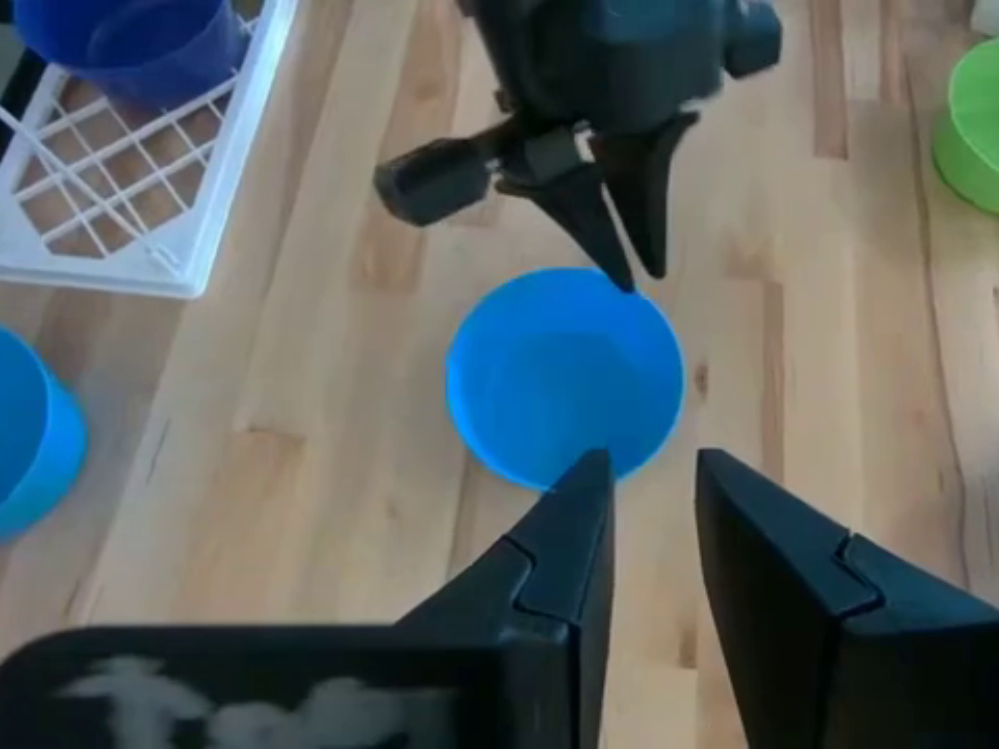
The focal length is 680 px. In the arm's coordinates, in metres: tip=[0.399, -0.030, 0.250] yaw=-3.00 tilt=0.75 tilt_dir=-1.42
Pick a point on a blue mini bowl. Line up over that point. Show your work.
Blue mini bowl: at (13, 425)
Going straight down, the gripper lands at: (624, 601)
Offset right in the image ≈ -0.325 m
Offset up in the image ≈ 0.084 m
Image right, in the arm's axes = (cos(yaw), sin(yaw)) = (cos(-3.00), sin(-3.00)) = (-0.990, -0.141)
Image up, in the arm's axes = (-sin(yaw), cos(yaw)) = (0.141, -0.990)
Move = offset right * image right + offset up * image up = -0.325 * (-0.990, -0.141) + 0.084 * (0.141, -0.990) = (0.334, -0.037) m
New position = tip + move = (0.399, -0.030) + (0.334, -0.037) = (0.733, -0.067) m
Distance to move = sqrt(0.334^2 + (-0.037)^2) = 0.336 m
Lined up before moving (within 0.02 m)? 0.336 >= 0.02, so no
